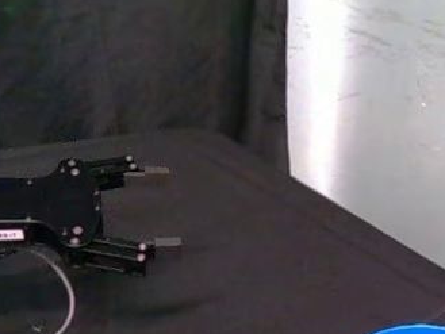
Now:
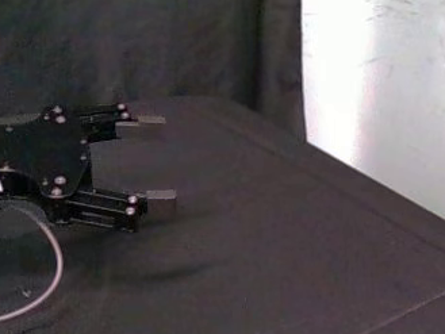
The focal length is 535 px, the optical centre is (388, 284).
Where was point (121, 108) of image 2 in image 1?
[128, 160]
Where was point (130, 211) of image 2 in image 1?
[140, 258]
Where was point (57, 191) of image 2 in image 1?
[75, 240]
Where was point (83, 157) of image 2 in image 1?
[97, 207]
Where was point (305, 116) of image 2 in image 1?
[288, 148]
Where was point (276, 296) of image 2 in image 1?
[269, 330]
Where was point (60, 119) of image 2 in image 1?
[74, 172]
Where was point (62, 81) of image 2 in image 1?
[57, 115]
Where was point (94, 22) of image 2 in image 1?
[89, 60]
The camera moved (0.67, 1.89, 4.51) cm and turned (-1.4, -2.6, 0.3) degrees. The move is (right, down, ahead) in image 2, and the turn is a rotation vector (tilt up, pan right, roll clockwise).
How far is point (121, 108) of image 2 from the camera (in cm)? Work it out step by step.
Same point in image 1: (128, 160)
Lens distortion: small
With the camera's turn undone = (128, 160) rotated by (1.4, 2.6, -0.3) degrees = (155, 150)
Parallax in y = 150 - 108 = 42 px
Pixels from centre = 150 - 284 = -134 px
Depth = (focal length × move down - pixels from centre × move ahead) / parallax = (535 × 1.89 - (-134) × 4.51) / 42 = (1011.15 - (-604.34)) / 42 = 1615.49 / 42 = 38.5 cm
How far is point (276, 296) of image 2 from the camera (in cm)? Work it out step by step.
Same point in image 1: (269, 330)
Lens distortion: small
With the camera's turn undone = (269, 330) rotated by (1.4, 2.6, -0.3) degrees = (295, 317)
Parallax in y = 317 - 296 = 21 px
Pixels from centre = 317 - 284 = 33 px
Depth = (focal length × move down - pixels from centre × move ahead) / parallax = (535 × 1.89 - 33 × 4.51) / 21 = (1011.15 - 148.83) / 21 = 862.32 / 21 = 41.1 cm
